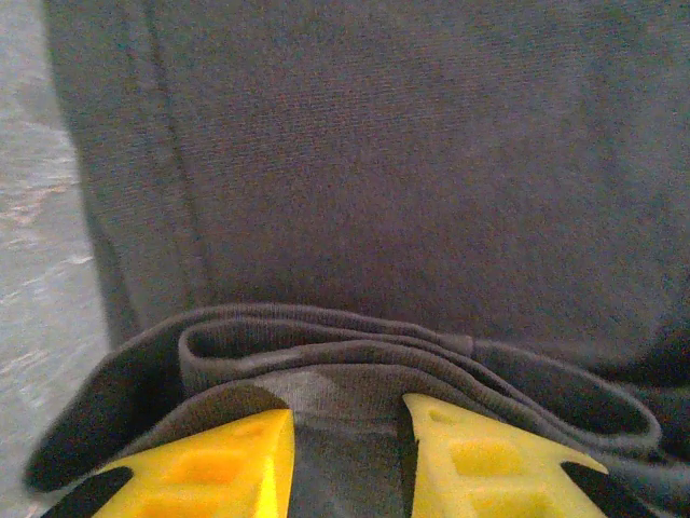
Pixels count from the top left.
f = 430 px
[request] Need depth of the spot at (142, 208) from the camera.
(1) 0.104 m (2) 0.168 m
[reply] 1
[request] How far is the spot at (311, 195) from me, looking through this camera?
(1) 0.105 m (2) 0.046 m (3) 0.158 m (4) 0.070 m
[reply] 1
[request] At what distance from the camera does the spot at (438, 87) appear?
(1) 0.105 m (2) 0.051 m
[reply] 1
[request] What's the z-distance of the spot at (79, 322) from the camera?
(1) 0.113 m (2) 0.053 m
[reply] 1
[request] So how far away from us is the spot at (392, 264) in this picture?
(1) 0.183 m (2) 0.107 m
[reply] 2
